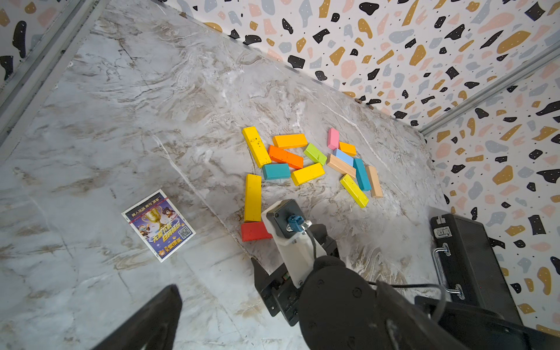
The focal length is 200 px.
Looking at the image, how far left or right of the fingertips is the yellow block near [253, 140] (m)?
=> Estimate: 0.050 m left.
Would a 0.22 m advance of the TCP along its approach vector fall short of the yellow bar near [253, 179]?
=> Yes.
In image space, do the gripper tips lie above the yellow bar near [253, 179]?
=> No.
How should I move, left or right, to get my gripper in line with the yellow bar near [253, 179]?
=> Easy: left.
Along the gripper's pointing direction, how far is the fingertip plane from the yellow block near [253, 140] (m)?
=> It's 0.361 m.
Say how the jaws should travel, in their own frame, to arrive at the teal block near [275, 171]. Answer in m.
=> It's 0.003 m left, 0.086 m down and 0.327 m forward.
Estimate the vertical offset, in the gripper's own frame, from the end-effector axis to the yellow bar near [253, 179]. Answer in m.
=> You'd move 0.087 m down.
